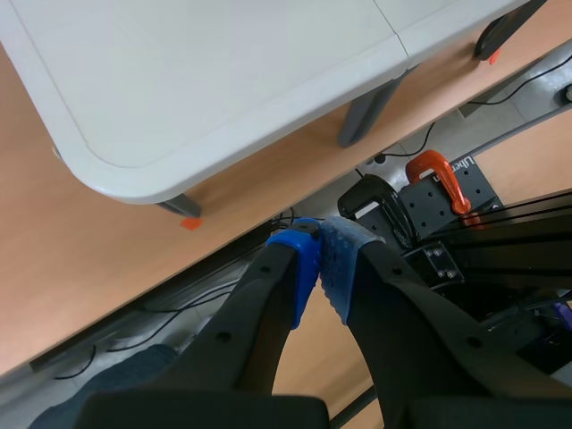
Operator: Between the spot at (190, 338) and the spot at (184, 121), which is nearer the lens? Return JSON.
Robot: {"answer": "spot at (184, 121)"}
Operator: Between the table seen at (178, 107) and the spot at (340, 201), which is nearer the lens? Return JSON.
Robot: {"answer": "table seen at (178, 107)"}
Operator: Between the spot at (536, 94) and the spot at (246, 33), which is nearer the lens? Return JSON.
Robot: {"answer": "spot at (246, 33)"}
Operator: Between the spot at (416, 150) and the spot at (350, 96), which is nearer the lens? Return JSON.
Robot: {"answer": "spot at (350, 96)"}
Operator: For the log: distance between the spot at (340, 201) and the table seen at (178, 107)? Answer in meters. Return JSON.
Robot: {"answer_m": 0.366}
